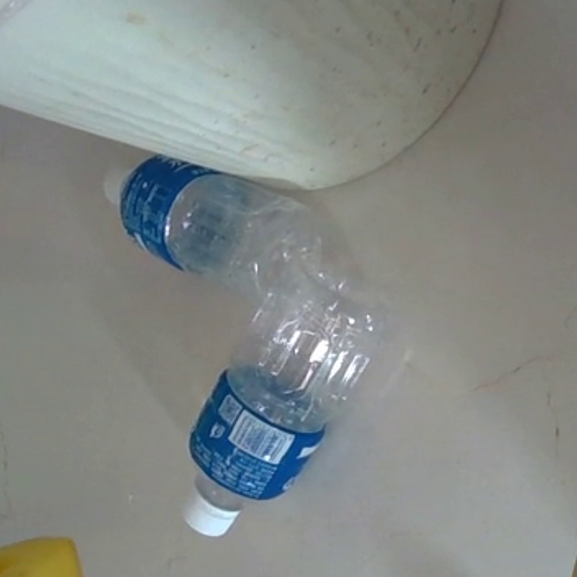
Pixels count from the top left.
Let me know the depth of the blue-labelled bottle near column 308, row 346. [inches] -> 14.0 inches
wondering how long the blue-labelled bottle near column 308, row 346 is
[inches] -> 6.5 inches
Would you mind estimating how wide the blue-labelled bottle near column 308, row 346 is? [inches] -> 2.4 inches
